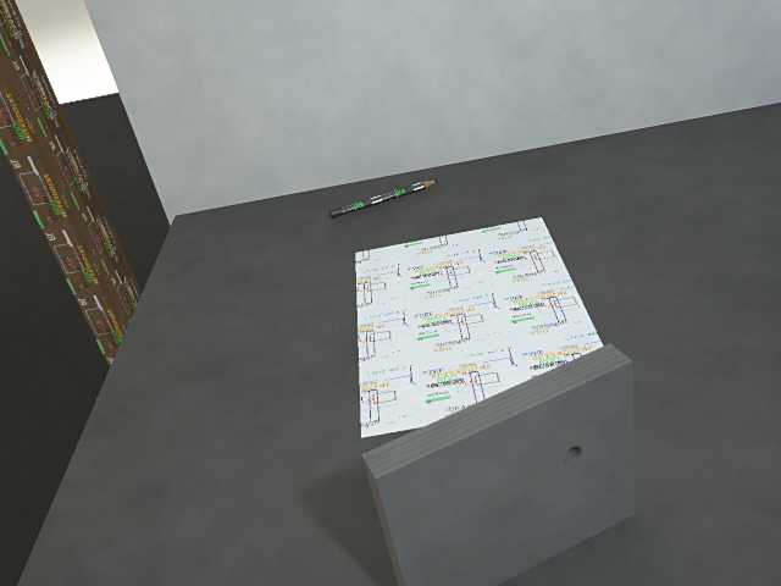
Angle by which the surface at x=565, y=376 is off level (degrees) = 0 deg
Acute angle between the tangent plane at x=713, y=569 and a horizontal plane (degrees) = 0 deg
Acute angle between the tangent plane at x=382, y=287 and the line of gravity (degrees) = 90 deg
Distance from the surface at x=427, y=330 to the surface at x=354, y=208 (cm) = 27.7 cm
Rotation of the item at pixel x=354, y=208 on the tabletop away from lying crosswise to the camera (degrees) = 18 deg
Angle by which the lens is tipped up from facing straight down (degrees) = 57 deg
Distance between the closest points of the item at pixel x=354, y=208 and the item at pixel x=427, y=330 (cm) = 9.5 cm
